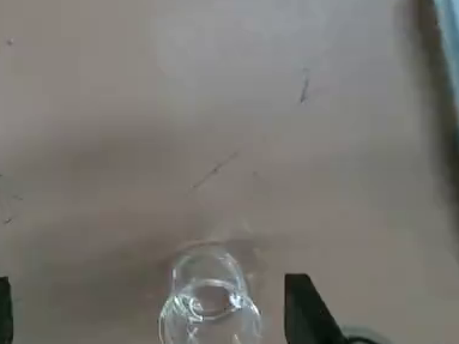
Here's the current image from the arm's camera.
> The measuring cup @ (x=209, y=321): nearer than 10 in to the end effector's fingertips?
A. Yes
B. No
A
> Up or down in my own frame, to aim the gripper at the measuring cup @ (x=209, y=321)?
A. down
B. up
A
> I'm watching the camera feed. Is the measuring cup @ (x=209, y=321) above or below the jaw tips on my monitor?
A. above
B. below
B
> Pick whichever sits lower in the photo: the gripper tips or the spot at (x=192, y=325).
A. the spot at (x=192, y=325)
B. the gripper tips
A
